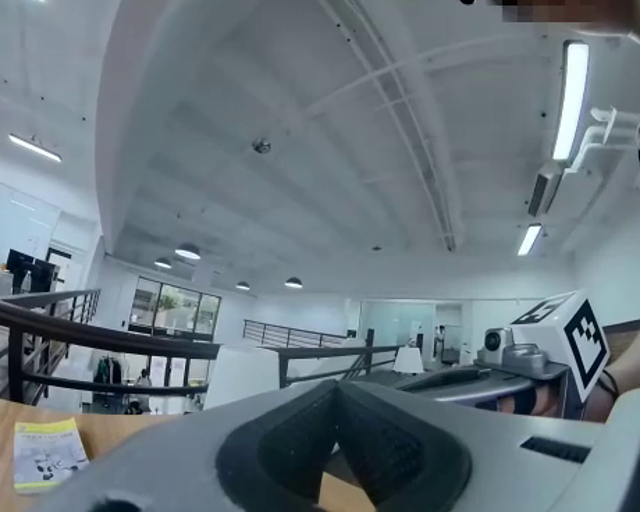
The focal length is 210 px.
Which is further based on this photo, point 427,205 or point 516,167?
point 427,205

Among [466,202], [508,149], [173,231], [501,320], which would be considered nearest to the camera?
[508,149]

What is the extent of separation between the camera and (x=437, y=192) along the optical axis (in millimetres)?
3374

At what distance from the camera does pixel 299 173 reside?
3785 millimetres

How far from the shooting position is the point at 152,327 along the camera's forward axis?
6209 mm

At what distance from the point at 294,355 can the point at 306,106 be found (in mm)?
2938

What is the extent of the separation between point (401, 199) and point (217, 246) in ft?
19.689

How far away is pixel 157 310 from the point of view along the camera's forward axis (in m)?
6.449

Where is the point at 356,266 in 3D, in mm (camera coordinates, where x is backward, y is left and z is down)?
(-6385, -1134, 314)

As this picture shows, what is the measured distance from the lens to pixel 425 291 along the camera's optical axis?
5250 millimetres

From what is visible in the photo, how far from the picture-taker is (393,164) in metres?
3.226

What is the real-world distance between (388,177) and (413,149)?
34.33 inches

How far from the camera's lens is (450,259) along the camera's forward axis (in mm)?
5136

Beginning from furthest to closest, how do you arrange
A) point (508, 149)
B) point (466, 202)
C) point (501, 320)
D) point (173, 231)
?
point (173, 231), point (501, 320), point (466, 202), point (508, 149)

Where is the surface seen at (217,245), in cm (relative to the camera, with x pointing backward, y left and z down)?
(-686.5, 348.5, -39.8)

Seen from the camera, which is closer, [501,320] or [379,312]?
[501,320]

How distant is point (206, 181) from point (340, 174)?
9.152 feet

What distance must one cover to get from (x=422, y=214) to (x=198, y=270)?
7.165 meters

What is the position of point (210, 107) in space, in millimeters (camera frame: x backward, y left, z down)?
(-2616, 1603, -2190)

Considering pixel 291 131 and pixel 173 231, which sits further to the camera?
pixel 173 231

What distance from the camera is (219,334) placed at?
7.110 metres

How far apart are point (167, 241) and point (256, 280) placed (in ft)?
11.626

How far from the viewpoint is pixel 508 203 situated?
10.099 feet
